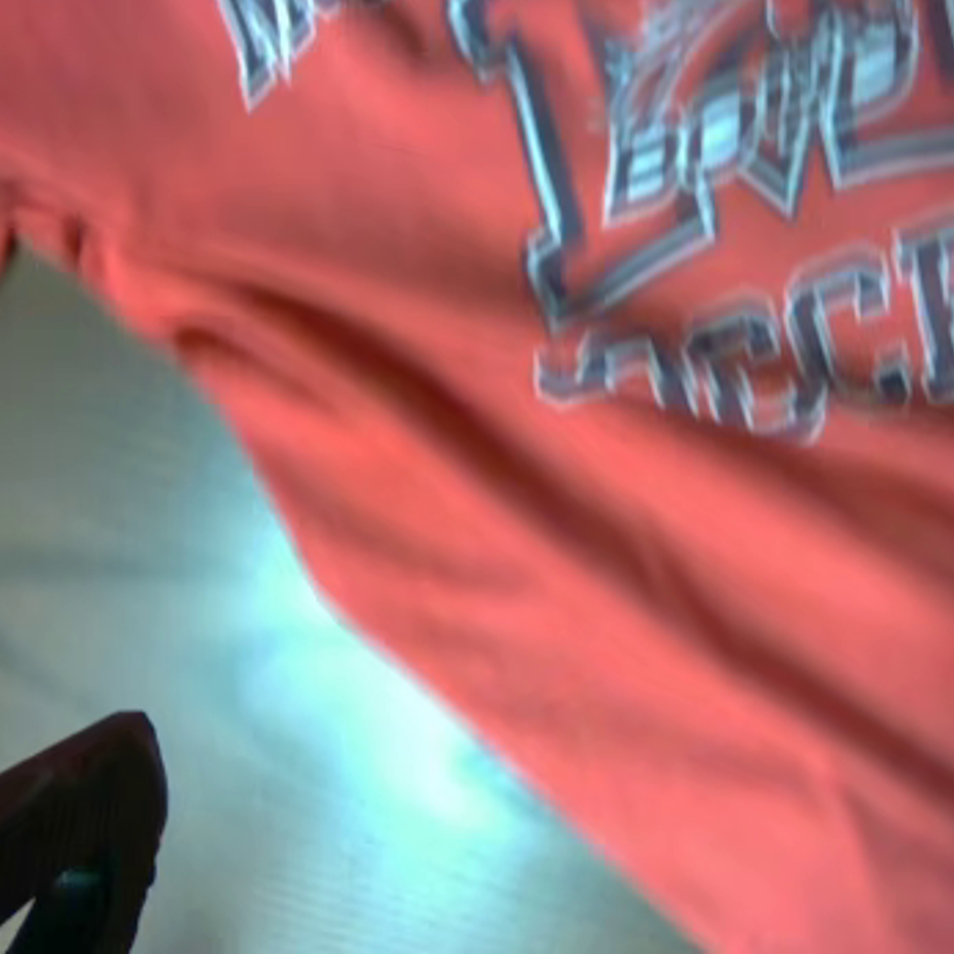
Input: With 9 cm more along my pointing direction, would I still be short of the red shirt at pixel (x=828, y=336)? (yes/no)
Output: Yes
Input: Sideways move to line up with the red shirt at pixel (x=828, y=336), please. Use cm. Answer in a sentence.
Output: The left/right displacement of the red shirt at pixel (x=828, y=336) relative to the tool tip is 7.0 cm right.
